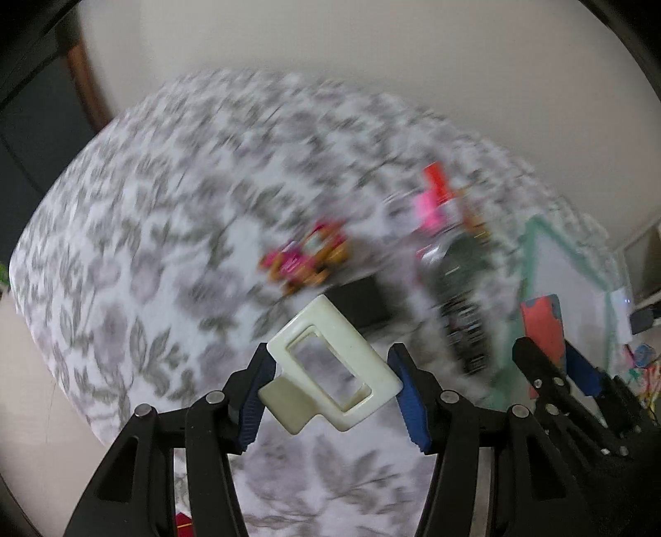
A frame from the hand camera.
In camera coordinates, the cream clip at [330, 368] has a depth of twenty centimetres.
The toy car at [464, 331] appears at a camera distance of twenty centimetres.
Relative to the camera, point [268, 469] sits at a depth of sixteen centimetres.
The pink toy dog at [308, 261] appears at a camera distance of twenty-two centimetres.
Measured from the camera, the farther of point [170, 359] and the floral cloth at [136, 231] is the floral cloth at [136, 231].
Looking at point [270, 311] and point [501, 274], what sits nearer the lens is point [270, 311].
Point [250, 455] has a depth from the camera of seventeen centimetres.
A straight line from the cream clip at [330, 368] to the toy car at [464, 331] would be twelve centimetres long.
